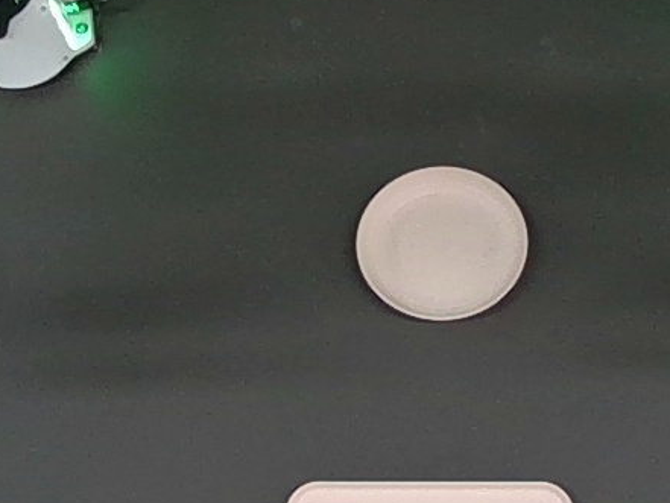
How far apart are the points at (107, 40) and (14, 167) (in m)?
0.21
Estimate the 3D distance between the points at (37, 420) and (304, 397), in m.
0.30
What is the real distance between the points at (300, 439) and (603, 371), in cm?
34.6
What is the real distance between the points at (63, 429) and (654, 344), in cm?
66.7
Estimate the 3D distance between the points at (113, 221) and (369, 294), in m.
0.33
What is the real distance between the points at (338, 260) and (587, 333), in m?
0.30
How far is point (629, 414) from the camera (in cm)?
108.3
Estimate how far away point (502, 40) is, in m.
1.25
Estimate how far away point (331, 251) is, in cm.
116.8
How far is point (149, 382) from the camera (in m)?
1.12
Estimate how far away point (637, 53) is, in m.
1.25
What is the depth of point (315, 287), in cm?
115.4
